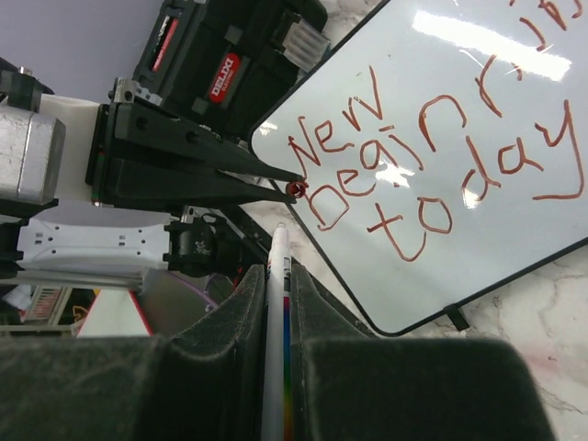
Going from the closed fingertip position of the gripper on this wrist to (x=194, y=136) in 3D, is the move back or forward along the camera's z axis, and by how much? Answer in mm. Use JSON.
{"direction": "forward", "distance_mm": 87}

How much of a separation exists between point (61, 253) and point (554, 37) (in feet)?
1.995

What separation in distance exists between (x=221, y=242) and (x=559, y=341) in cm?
48.2

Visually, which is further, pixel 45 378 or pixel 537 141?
pixel 537 141

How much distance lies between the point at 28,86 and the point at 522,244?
0.394m

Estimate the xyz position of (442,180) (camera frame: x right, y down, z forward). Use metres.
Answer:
(0.146, -0.042, 0.361)

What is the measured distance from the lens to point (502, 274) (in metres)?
0.355

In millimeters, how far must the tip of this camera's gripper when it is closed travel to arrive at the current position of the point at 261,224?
507

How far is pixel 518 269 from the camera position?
0.348 metres

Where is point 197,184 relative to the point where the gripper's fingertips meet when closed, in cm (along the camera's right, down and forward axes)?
(-6.0, -4.5, 9.0)

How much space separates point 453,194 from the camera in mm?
359

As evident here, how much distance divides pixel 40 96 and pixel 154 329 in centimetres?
71.3

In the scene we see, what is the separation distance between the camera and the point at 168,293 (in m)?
0.787

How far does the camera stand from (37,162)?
0.164 m

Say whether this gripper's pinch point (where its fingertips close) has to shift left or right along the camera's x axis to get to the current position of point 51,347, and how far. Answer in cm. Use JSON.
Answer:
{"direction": "left", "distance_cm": 1.7}

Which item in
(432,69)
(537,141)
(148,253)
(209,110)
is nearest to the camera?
(537,141)

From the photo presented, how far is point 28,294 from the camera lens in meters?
2.123

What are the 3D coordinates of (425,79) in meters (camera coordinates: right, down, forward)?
(0.126, -0.140, 0.350)

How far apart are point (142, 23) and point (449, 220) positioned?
2.050 ft

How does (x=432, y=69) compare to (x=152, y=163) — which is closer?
(x=152, y=163)

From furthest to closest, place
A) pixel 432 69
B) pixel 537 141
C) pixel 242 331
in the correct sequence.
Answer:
pixel 432 69 > pixel 537 141 > pixel 242 331

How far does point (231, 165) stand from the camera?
24.5cm

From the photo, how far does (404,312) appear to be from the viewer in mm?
402

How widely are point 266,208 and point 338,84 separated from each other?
30.8 cm

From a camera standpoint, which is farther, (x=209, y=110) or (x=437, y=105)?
(x=209, y=110)

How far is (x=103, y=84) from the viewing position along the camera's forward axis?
2.134 feet

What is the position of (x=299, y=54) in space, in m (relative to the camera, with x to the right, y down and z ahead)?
(0.006, -0.283, 0.605)
